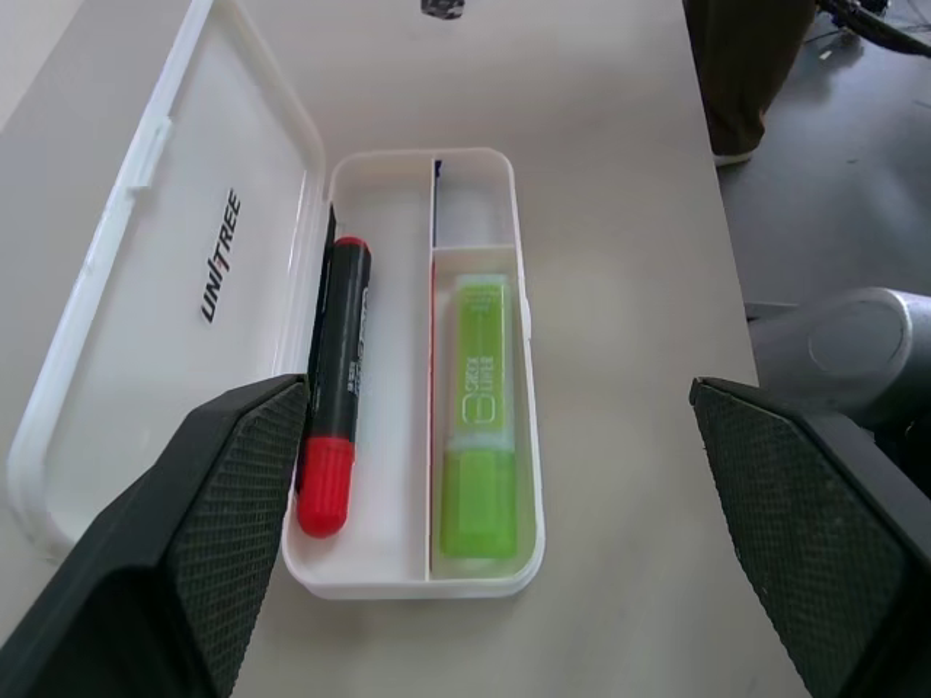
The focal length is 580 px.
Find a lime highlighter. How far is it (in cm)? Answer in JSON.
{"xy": [477, 422], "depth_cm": 21.0}
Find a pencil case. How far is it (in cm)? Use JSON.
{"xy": [413, 560], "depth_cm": 19.2}
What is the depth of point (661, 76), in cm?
31.9
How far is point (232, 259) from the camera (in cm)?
19.3
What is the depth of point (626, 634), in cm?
18.0
